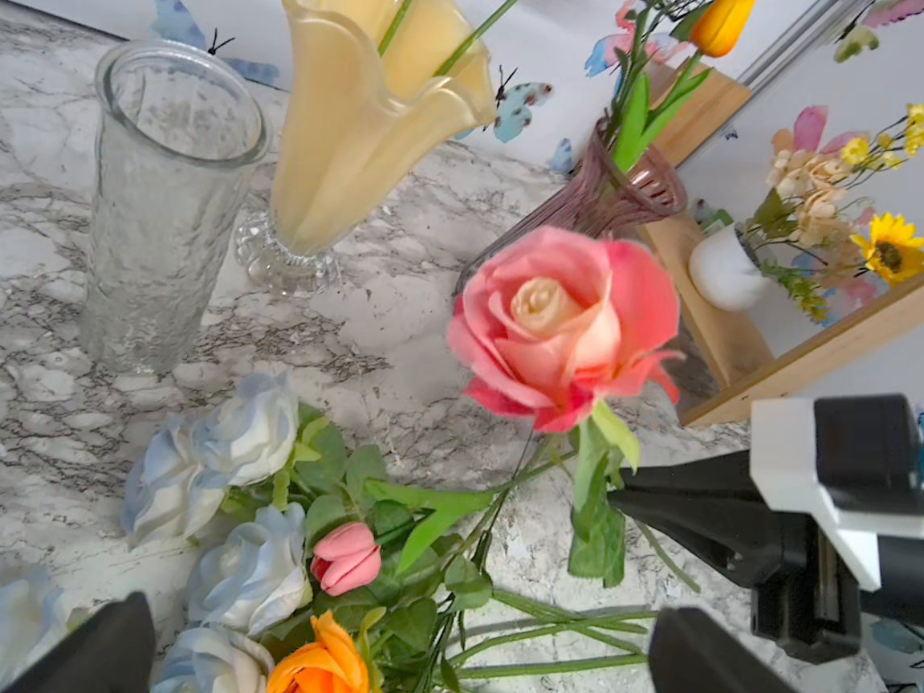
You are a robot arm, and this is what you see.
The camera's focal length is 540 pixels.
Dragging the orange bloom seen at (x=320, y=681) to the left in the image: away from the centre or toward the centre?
away from the centre
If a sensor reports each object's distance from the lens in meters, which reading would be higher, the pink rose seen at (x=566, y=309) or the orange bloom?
the orange bloom
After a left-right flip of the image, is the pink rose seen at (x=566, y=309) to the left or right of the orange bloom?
left
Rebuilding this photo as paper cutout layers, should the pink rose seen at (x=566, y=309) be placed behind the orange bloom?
no
